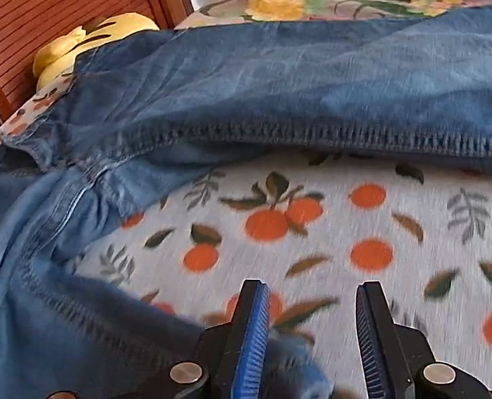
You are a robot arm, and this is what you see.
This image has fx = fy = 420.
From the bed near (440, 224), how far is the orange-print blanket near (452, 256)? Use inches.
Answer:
0.8 inches.
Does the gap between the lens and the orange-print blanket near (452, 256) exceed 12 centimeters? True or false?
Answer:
True.
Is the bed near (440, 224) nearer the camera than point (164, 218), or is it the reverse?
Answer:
The bed near (440, 224).
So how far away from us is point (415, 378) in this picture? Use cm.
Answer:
7.4 centimeters.
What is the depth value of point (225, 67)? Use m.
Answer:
0.339 meters.
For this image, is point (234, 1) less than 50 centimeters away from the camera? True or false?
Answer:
False.
